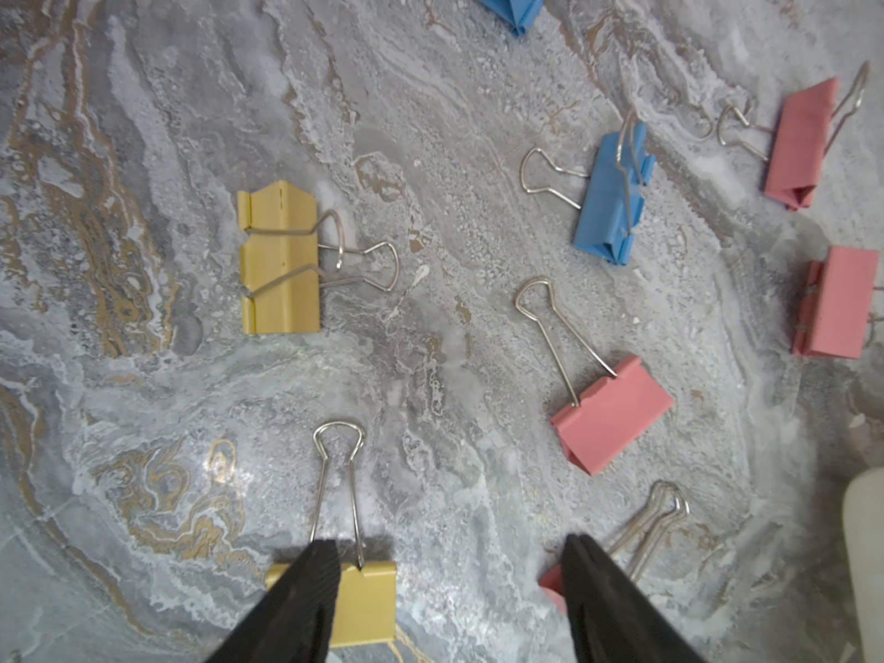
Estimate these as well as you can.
- In a top-to-bottom list of what's in the photo, would the blue clip at 612,208 be placed after the yellow clip at 280,309?
- No.
- If a person described the yellow clip at 280,309 as being to the left of the pink clip at 841,279 here, did they make an error?
- No.
- Would the test x < width / 2 evaluate to true for the pink clip at 841,279?
- No.
- With x increasing rightward in the image, would sorting the list [the yellow clip at 280,309, the blue clip at 612,208] by descending x leave it unchanged?
- No.
- Which direction, left or right, would you tug the blue clip at 612,208 to get it nearer the middle of the image?
- Left.
